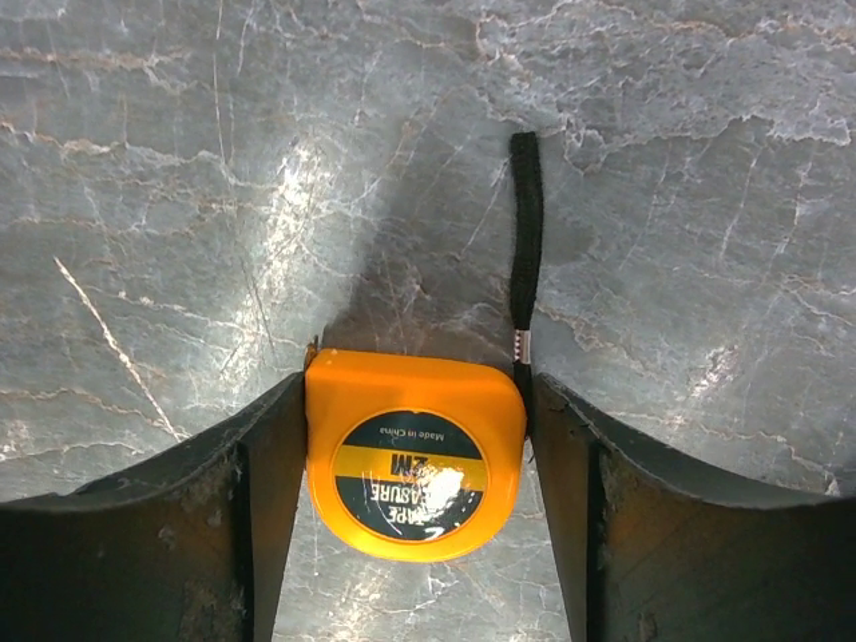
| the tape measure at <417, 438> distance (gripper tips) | 2.0 cm |
